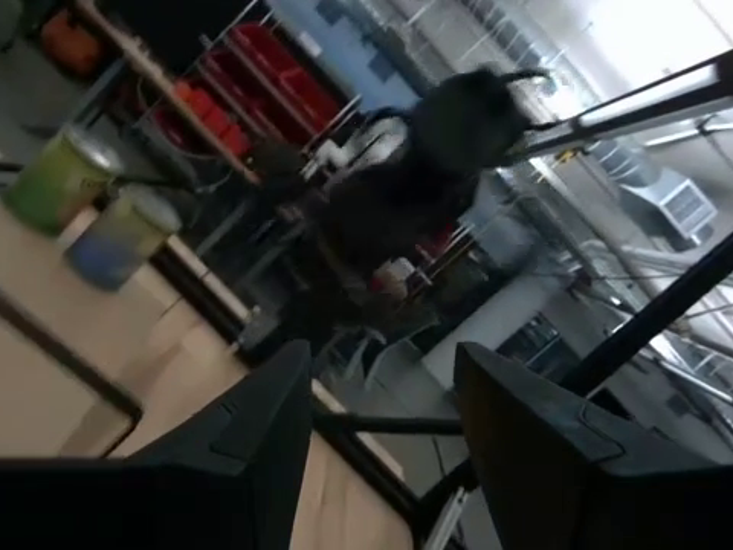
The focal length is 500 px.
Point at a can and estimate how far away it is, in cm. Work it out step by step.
Position in the image: (75, 168)
Endpoints: (21, 221), (100, 142)
Apparent size = sqrt((100 - 21)**2 + (221 - 142)**2) = 112 px
Physical size ~ 11.0 cm
Distance = focal length * physical size / apparent size = 500 * 11.0 / 112 = 49.1 cm
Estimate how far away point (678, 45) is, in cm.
237.5
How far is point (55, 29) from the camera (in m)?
3.315
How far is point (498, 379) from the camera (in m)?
0.084
